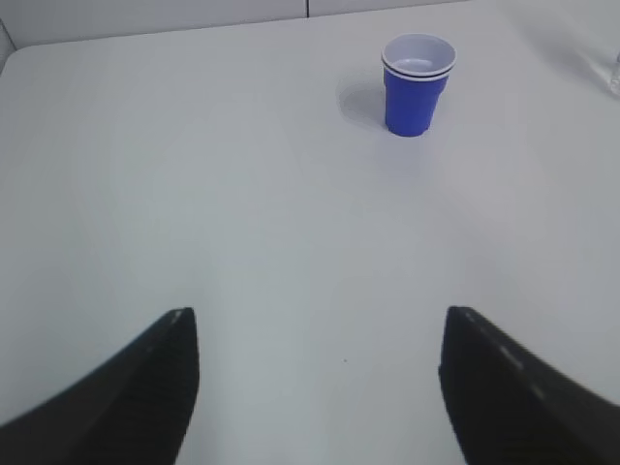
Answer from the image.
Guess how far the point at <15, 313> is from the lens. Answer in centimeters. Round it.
Approx. 37 cm.
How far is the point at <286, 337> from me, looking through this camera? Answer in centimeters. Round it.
Approx. 35 cm.
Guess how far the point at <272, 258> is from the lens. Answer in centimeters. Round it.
Approx. 40 cm.
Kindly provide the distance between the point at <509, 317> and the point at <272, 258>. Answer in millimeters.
Approx. 187 mm.
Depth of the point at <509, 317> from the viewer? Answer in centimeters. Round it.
Approx. 35 cm.
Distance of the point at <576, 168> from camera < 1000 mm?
Yep.
